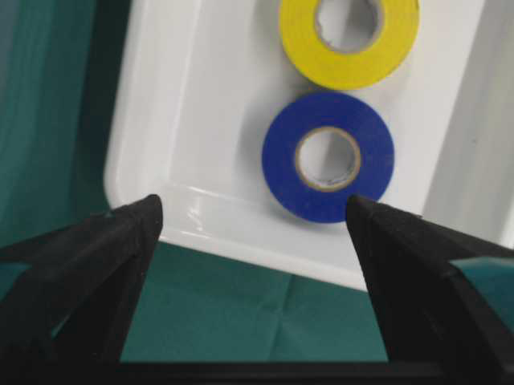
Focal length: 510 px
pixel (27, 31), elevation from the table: 0 inches
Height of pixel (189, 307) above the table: 0 inches
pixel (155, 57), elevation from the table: 1 inch
